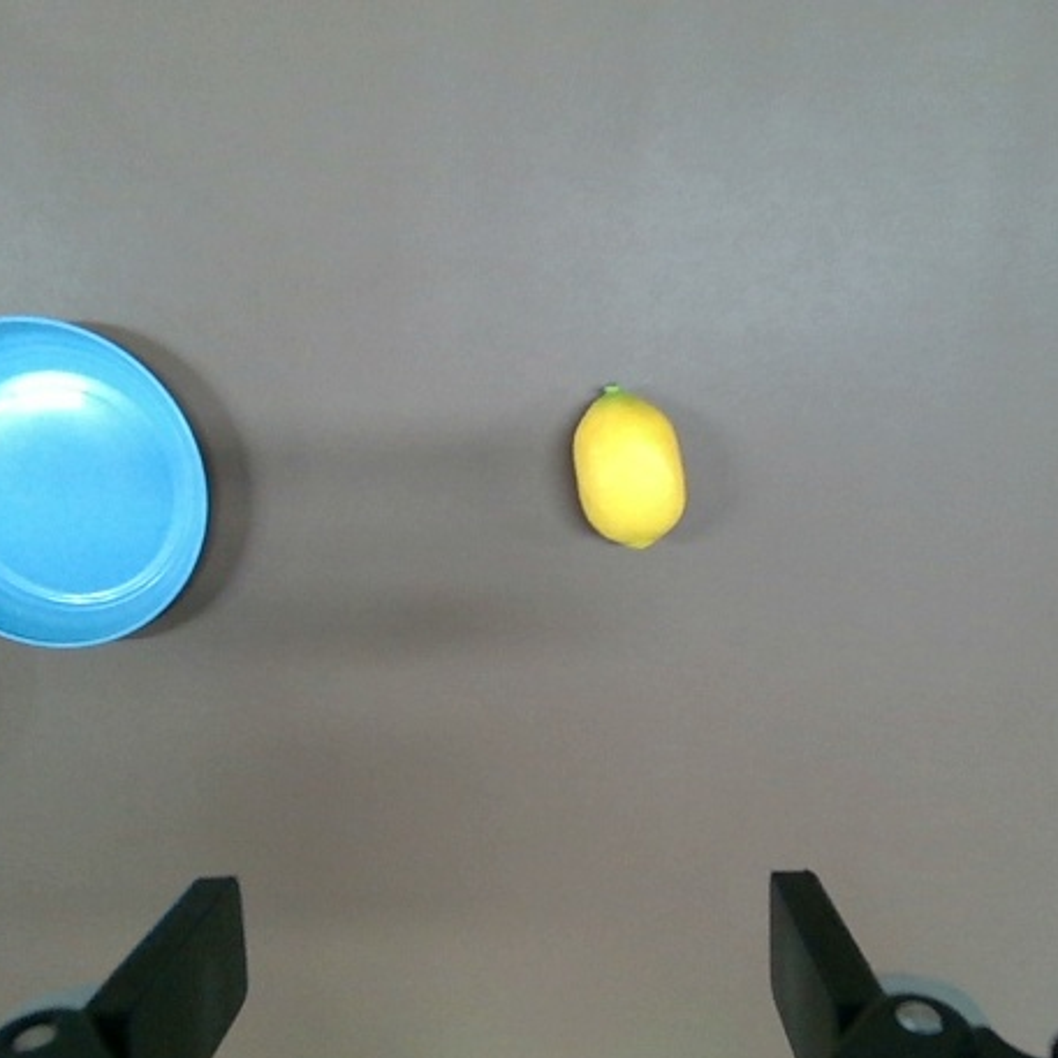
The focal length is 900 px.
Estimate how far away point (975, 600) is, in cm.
55.2
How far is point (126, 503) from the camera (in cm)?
54.4
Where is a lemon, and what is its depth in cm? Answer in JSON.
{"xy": [626, 450], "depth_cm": 47.6}
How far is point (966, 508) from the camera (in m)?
0.539
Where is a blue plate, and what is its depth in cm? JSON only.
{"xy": [40, 475], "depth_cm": 54.2}
